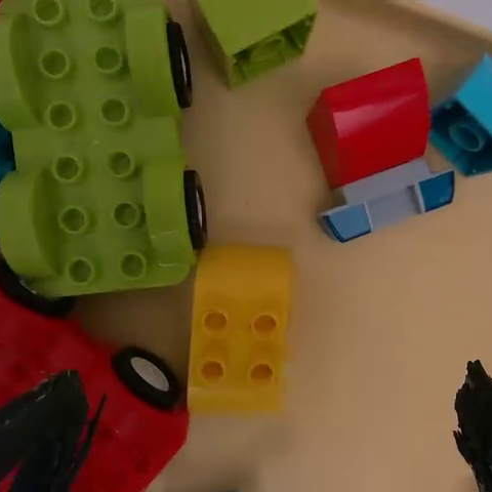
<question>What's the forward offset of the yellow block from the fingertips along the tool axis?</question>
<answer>Roughly 3.9 centimeters ahead of the tips.</answer>
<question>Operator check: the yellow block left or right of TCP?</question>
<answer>Hmm, left.</answer>
